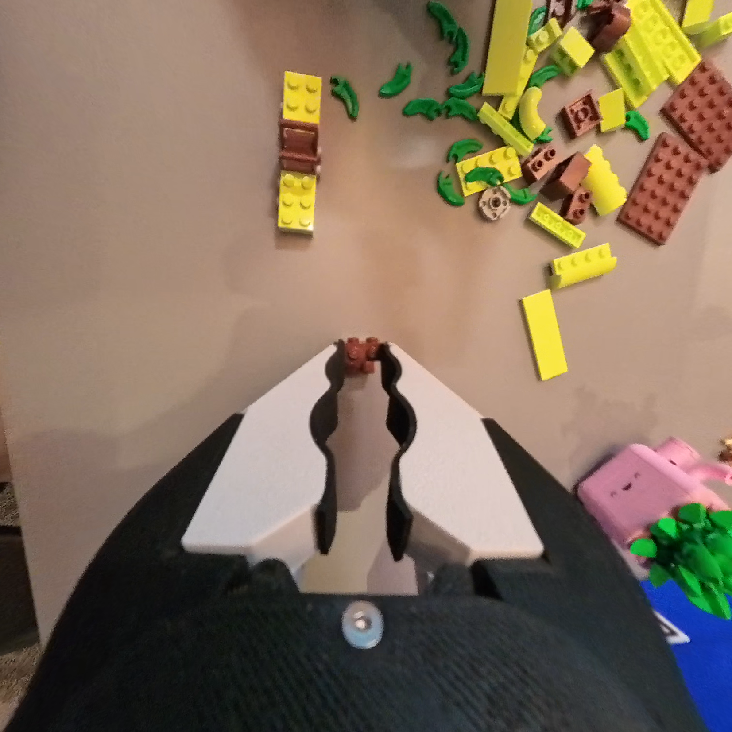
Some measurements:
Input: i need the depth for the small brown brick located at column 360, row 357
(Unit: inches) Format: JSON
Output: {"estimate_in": 6}
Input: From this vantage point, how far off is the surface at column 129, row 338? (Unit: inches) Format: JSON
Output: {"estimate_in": 7}
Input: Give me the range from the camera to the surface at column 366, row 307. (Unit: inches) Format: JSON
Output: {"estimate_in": 7}
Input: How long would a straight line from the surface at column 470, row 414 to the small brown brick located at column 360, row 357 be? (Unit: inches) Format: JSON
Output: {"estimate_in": 3}
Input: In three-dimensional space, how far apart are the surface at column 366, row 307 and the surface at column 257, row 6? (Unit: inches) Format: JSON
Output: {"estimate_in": 5}
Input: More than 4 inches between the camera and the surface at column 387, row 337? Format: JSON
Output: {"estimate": true}
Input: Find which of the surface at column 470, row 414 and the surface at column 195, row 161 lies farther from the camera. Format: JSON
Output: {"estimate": "surface at column 195, row 161"}
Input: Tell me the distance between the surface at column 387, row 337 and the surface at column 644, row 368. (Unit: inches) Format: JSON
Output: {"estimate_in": 6}
